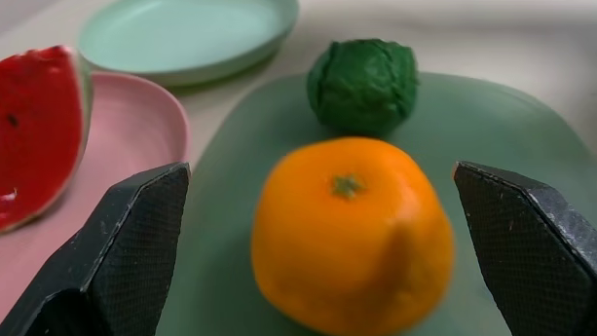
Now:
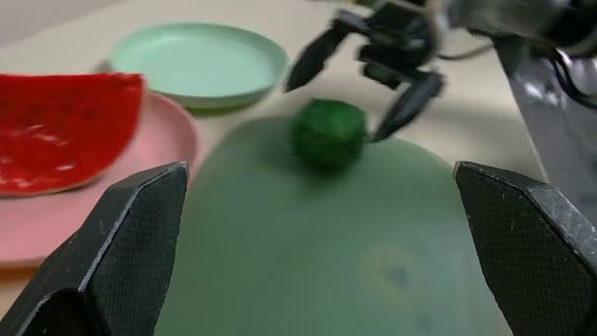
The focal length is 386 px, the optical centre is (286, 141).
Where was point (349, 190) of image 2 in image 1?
hidden
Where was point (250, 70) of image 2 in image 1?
[253, 23]
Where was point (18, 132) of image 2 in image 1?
out of view
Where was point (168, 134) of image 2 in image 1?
[155, 125]
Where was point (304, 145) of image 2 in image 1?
[330, 110]
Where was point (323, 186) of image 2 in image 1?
hidden
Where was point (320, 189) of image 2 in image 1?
hidden
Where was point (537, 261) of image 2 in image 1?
on the gripper
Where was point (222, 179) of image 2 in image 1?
[227, 175]
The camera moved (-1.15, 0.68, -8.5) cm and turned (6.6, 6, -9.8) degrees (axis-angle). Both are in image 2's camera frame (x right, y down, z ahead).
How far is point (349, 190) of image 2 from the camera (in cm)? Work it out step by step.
Same point in image 1: hidden, so can't triangulate
Depth by eye ≈ 29.7 cm
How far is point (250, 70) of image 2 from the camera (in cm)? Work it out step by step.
Same point in image 1: (253, 23)
Lens distortion: small
Corrected for the turn = (253, 23) rotated by (-6.6, -6, 9.8) degrees = (230, 62)
Disparity in x = 230 − 250 = -20 px
Pixels from centre = 230 − 286 = -56 px
Depth = (focal length × move right − pixels from centre × move ahead) ÷ disparity = (386 × (-1.15) − (-56) × (-8.5)) ÷ (-20) = (-443.9 − 476) ÷ (-20) = -919.9 ÷ (-20) = 46.0 cm
